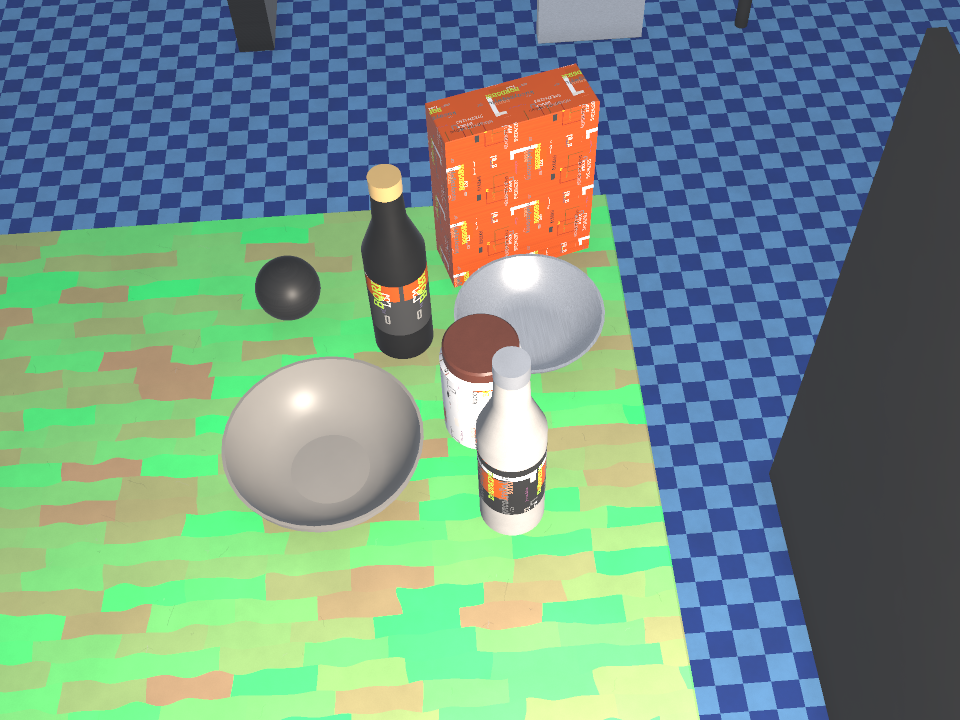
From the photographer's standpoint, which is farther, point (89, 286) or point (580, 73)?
point (89, 286)

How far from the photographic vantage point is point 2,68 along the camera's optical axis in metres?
2.500

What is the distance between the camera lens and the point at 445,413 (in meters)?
1.101

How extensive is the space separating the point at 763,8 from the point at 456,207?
5.513 ft

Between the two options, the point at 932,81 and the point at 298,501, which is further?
the point at 932,81

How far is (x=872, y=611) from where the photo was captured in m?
1.434

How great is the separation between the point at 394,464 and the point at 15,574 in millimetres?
355

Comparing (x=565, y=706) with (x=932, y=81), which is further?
(x=932, y=81)

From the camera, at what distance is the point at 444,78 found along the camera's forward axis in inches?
96.37

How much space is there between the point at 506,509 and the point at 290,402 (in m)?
0.246

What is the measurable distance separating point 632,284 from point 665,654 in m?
1.191

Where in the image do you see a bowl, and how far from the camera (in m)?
(538, 306), 1.209 m

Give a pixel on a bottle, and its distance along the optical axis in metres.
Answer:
[395, 269], 1.066 metres

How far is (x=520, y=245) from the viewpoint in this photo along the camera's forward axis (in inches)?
47.82

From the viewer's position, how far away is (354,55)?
249.7cm

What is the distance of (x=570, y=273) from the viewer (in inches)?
47.16

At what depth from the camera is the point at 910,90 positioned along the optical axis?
1.209 meters

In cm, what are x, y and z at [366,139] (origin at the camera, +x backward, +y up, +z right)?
(-234.7, 44.5, -22.9)

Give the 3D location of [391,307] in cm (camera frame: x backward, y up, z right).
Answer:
(-111.1, 5.0, -8.4)
